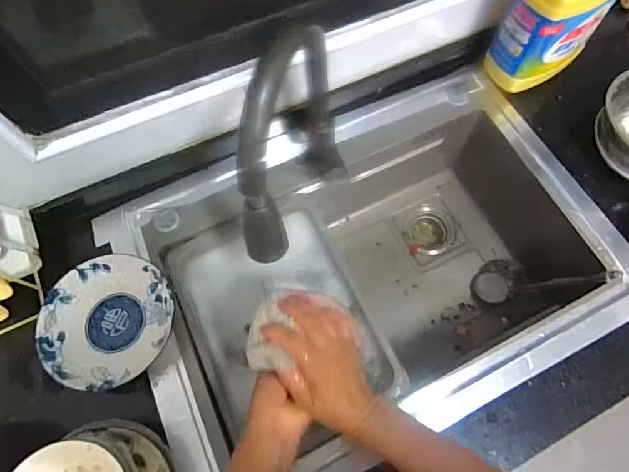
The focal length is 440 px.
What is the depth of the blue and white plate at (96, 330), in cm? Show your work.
Edge pixels: (36, 321), (173, 320)
Physical size ≈ 19.0 cm
Size in pixels = √((173 − 36)² + (321 − 320)²) = 137 px
Depth = focal length × physical size / size in pixels = 440 × 19.0 / 137 = 61.0 cm
